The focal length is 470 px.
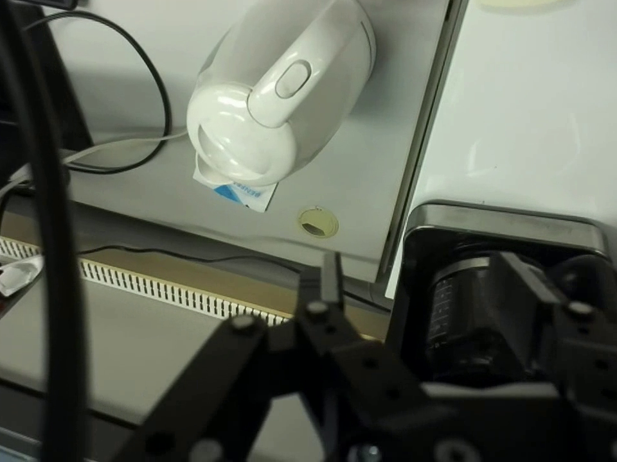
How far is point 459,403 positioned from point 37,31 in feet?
2.90

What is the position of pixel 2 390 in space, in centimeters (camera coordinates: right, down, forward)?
(-45.7, 24.0, 72.9)

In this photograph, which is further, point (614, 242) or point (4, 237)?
point (4, 237)

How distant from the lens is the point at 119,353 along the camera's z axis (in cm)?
77.7

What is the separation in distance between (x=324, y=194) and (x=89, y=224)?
512 millimetres

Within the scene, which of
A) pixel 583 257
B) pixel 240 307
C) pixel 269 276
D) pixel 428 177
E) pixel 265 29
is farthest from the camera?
pixel 269 276

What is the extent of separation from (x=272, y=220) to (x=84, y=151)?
1.161ft

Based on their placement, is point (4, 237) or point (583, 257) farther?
point (4, 237)

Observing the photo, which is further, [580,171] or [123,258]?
[123,258]

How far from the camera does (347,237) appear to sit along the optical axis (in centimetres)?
84.2

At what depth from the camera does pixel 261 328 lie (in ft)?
0.38

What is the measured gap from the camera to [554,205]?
1.596ft

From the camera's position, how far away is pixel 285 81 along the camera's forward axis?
41.4 cm

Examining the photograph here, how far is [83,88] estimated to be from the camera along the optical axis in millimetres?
827

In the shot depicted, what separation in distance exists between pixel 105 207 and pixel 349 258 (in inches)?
20.50

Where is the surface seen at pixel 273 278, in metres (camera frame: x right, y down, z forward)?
(-0.066, 0.090, 0.898)

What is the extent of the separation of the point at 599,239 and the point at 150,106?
27.15 inches

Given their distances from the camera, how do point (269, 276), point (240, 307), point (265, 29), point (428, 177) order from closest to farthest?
point (265, 29) < point (428, 177) < point (240, 307) < point (269, 276)

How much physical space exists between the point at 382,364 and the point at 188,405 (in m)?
0.04

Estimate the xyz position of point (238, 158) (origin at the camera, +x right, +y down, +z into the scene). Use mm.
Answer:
(-69, -71, 468)

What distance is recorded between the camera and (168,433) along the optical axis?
0.279 ft

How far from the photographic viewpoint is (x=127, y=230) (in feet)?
3.20

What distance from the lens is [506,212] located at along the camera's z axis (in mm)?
499
